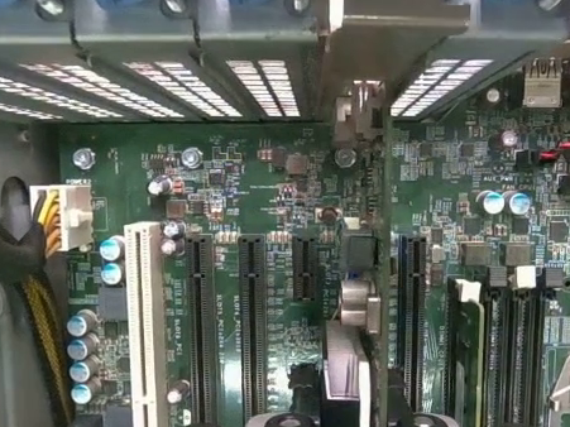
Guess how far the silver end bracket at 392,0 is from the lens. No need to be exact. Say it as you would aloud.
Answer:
Seventy-eight millimetres
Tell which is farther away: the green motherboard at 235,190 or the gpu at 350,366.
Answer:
The green motherboard
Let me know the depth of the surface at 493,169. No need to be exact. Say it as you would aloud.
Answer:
One hundred eighty-six millimetres
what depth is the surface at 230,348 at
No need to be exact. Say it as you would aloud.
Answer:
One hundred ninety-eight millimetres
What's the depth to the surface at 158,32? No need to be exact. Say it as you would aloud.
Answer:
Eighty-five millimetres
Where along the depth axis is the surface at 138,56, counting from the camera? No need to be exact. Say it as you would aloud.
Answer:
Ninety-six millimetres
